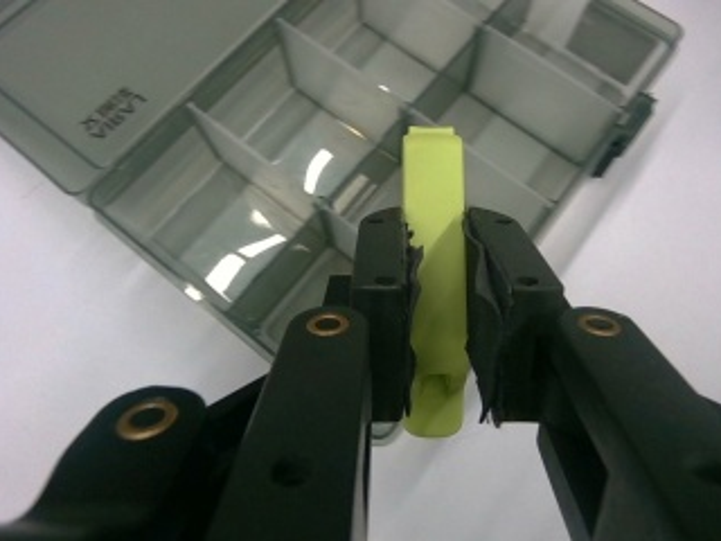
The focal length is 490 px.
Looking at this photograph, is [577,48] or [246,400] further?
[577,48]

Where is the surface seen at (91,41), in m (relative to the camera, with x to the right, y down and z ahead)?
(-0.124, -0.106, 0.235)

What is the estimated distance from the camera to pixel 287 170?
0.707 feet

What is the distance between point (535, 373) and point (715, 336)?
160 mm

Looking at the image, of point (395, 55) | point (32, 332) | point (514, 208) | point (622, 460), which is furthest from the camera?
point (395, 55)

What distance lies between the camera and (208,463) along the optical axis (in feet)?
0.204

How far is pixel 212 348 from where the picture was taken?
0.643 ft

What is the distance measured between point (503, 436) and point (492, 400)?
111mm

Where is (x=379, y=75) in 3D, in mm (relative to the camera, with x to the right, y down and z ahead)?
(9, -92, 230)

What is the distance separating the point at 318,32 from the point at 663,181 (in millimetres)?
173

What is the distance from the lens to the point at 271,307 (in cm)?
19.2

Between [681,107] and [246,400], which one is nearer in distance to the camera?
[246,400]

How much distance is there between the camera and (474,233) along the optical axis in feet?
0.307

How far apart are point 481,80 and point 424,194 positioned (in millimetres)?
141

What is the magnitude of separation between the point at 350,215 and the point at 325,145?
0.037 m

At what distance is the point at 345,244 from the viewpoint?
7.35 inches

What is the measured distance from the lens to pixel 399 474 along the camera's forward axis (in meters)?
0.179

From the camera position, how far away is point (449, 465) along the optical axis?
7.06 inches

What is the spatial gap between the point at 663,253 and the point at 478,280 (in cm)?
15.7

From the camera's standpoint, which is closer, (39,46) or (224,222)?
(224,222)

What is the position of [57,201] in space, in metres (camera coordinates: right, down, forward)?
(-0.128, -0.029, 0.217)

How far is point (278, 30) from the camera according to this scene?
19.2 cm

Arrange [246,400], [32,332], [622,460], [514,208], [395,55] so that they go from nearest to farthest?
1. [622,460]
2. [246,400]
3. [514,208]
4. [32,332]
5. [395,55]
